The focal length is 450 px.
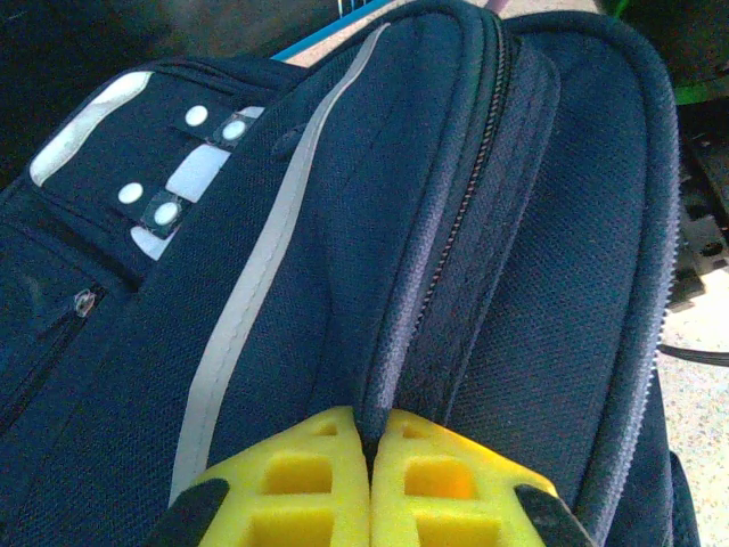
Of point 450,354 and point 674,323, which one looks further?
point 674,323

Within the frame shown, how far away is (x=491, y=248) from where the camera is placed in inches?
3.53

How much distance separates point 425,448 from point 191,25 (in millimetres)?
451

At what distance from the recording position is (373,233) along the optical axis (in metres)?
0.100

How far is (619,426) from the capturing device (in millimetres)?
76

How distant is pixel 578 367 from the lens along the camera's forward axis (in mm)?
81

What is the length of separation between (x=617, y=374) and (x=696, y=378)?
0.962 feet

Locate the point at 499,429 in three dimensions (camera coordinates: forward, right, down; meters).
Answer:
(0.082, 0.025, 0.029)

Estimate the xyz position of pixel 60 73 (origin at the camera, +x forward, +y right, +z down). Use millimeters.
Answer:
(360, -249, -163)

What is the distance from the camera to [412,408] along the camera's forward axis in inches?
3.41

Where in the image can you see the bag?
(297, 228)

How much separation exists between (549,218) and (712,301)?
325 mm

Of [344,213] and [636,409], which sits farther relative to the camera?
[344,213]

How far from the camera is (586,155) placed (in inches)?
3.67

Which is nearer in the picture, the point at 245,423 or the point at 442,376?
the point at 442,376

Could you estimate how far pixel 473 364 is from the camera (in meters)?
0.086

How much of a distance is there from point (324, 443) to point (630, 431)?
5.2cm

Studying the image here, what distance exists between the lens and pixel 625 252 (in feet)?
0.275
